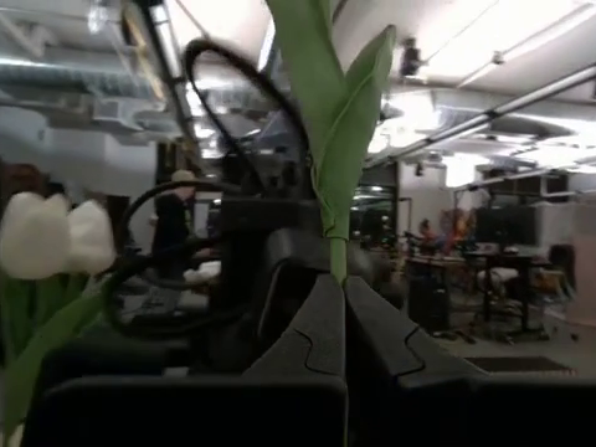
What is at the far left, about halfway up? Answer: White flowers that look like tulips are there.
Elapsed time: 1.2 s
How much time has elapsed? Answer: The elapsed time is 1.2 s.
Can you tell me which is farther away, the leaf at (x=330, y=101) or pixel (x=545, y=49)? Answer: pixel (x=545, y=49)
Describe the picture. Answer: A dark gripper holds a green stem with leaves in a large indoor workspace, with white tulips at the left, dark equipment and cables behind, and desks and bright ceiling lights in the background.
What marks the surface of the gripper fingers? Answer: The dark gripper fingers have thin seam lines across them.
